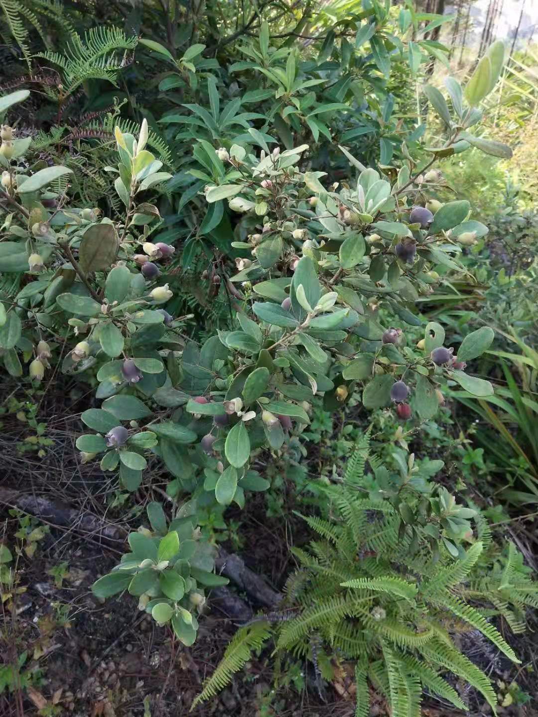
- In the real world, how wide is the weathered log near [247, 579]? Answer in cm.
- Around 3.4 cm across.
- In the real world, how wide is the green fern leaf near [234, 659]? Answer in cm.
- Around 3.3 cm across.
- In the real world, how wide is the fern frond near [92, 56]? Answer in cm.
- Around 7.9 cm across.
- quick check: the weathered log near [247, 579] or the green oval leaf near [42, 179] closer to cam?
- That would be the green oval leaf.
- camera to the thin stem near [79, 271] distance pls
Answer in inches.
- The depth is 20.8 in.
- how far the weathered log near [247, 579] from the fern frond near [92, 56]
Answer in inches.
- Roughly 31.3 in.
